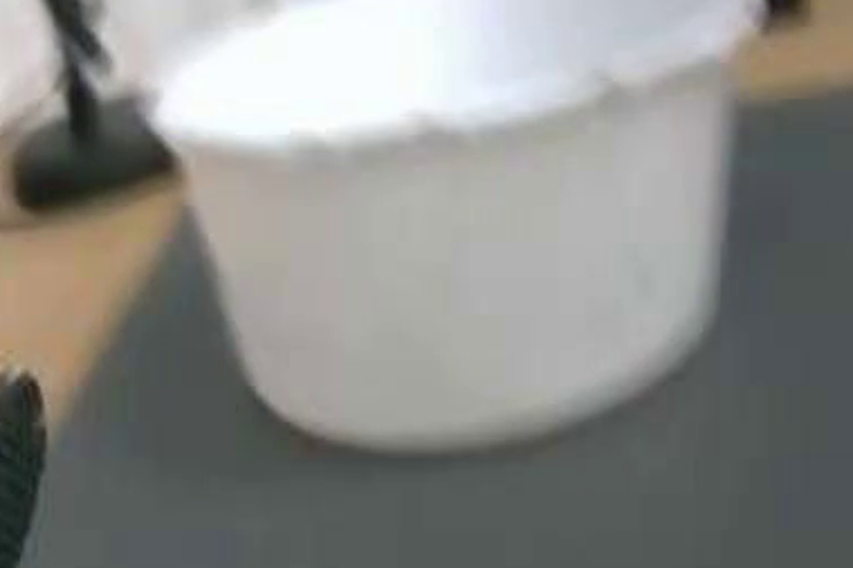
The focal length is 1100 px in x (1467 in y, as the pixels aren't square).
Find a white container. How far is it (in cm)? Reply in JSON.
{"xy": [461, 167], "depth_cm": 33.1}
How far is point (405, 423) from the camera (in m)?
0.364
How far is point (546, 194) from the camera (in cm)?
33.7
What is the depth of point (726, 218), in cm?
46.7
